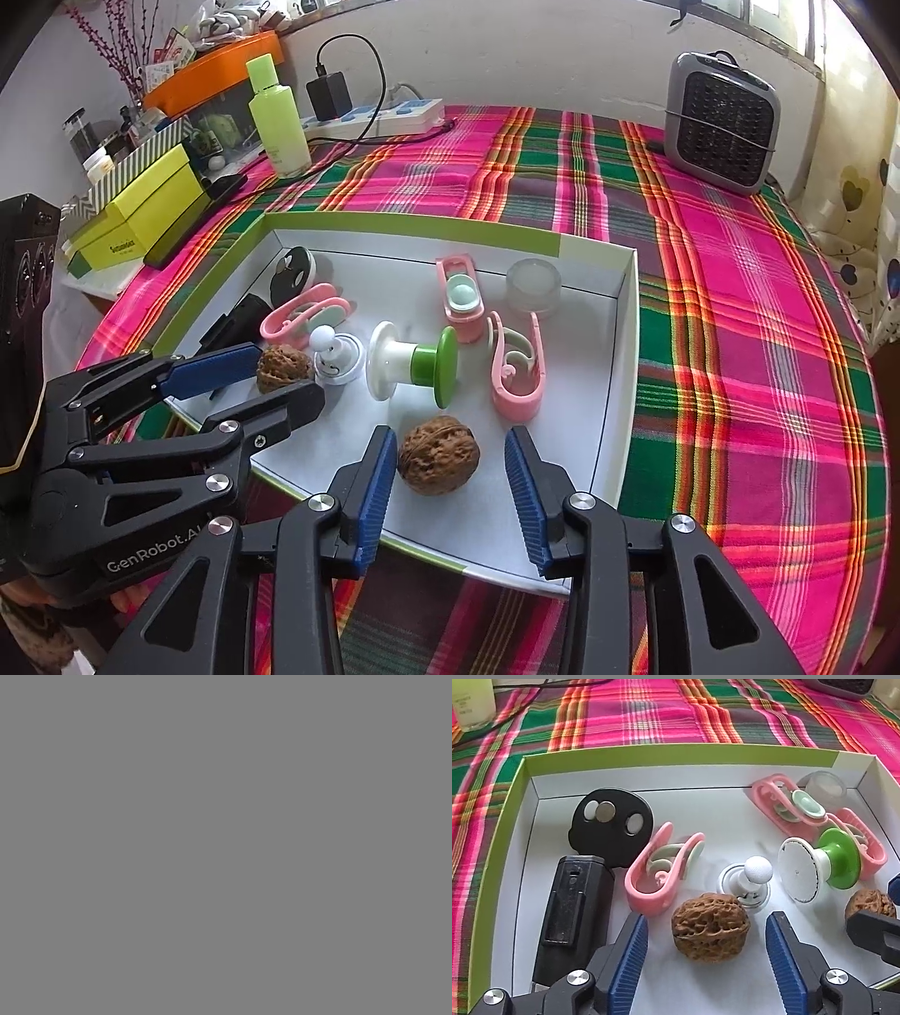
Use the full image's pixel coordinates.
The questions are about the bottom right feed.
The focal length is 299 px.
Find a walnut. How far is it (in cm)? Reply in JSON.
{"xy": [710, 929], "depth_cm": 11.1}
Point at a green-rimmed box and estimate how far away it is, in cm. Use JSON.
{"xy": [657, 751], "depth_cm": 16.4}
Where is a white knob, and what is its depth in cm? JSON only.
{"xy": [751, 875], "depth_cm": 12.1}
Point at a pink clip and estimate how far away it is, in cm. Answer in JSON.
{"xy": [657, 875], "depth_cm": 13.1}
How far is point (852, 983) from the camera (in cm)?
7.1
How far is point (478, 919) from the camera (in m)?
0.09
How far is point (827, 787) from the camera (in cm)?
18.2
